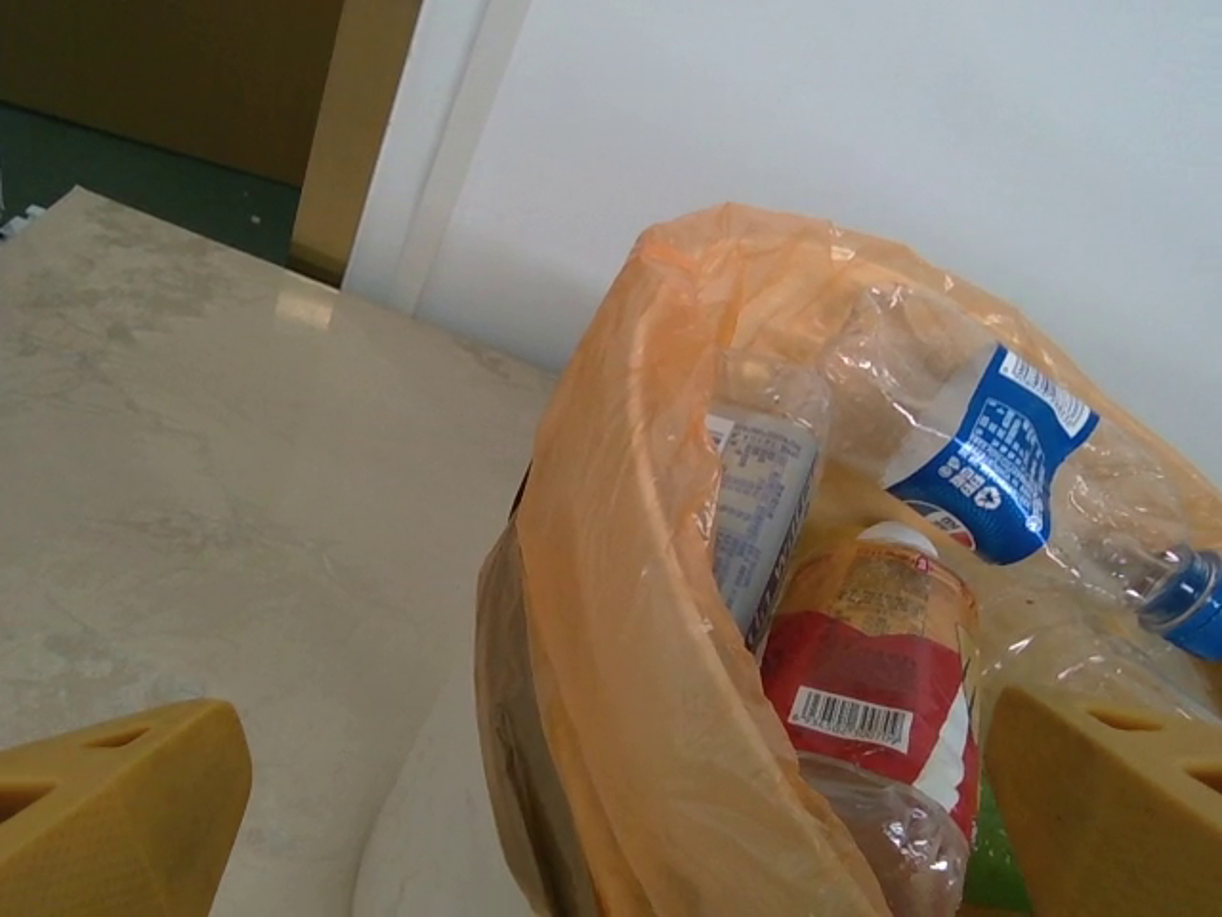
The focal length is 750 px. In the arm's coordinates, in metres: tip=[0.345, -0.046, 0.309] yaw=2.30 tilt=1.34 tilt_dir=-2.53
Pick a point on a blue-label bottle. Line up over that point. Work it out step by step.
Blue-label bottle: pixel (984, 459)
Going straight down, the gripper lands: below the picture
Error right in the picture ≈ 0.125 m
Error up in the picture ≈ 0.119 m
Picture right, in the arm's axes = (cos(yaw), sin(yaw)) = (cos(2.30), sin(2.30)) = (-0.666, 0.746)
Picture up, in the arm's axes = (-sin(yaw), cos(yaw)) = (-0.746, -0.666)
Move = error right × picture right + error up × picture up = 0.125 × (-0.666, 0.746) + 0.119 × (-0.746, -0.666) = (-0.172, 0.014) m
New position = tip + move = (0.345, -0.046) + (-0.172, 0.014) = (0.173, -0.032) m
Length of the move = √((-0.172)² + 0.014²) = 0.173 m
Lined up before the move (within 0.02 m)? 0.173 ≥ 0.02, so no
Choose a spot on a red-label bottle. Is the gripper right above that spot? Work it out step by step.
Red-label bottle: pixel (879, 660)
Going straight down, the gripper lands: below the picture
Error right in the picture ≈ 0.088 m
Error up in the picture ≈ 0.055 m
Picture right, in the arm's axes = (cos(yaw), sin(yaw)) = (cos(2.30), sin(2.30)) = (-0.666, 0.746)
Picture up, in the arm's axes = (-sin(yaw), cos(yaw)) = (-0.746, -0.666)
Move = error right × picture right + error up × picture up = 0.088 × (-0.666, 0.746) + 0.055 × (-0.746, -0.666) = (-0.100, 0.029) m
New position = tip + move = (0.345, -0.046) + (-0.100, 0.029) = (0.245, -0.017) m
Length of the move = √((-0.100)² + 0.029²) = 0.104 m
Lined up (within 0.02 m)? 0.104 ≥ 0.02, so no
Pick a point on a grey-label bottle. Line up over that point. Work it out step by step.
Grey-label bottle: pixel (764, 516)
Going straight down, the gripper lands: below the picture
Error right in the picture ≈ 0.063 m
Error up in the picture ≈ 0.093 m
Picture right, in the arm's axes = (cos(yaw), sin(yaw)) = (cos(2.30), sin(2.30)) = (-0.666, 0.746)
Picture up, in the arm's axes = (-sin(yaw), cos(yaw)) = (-0.746, -0.666)
Move = error right × picture right + error up × picture up = 0.063 × (-0.666, 0.746) + 0.093 × (-0.746, -0.666) = (-0.111, -0.015) m
New position = tip + move = (0.345, -0.046) + (-0.111, -0.015) = (0.234, -0.061) m
Length of the move = √((-0.111)² + (-0.015)²) = 0.112 m
Lined up before the move (within 0.02 m)? 0.112 ≥ 0.02, so no
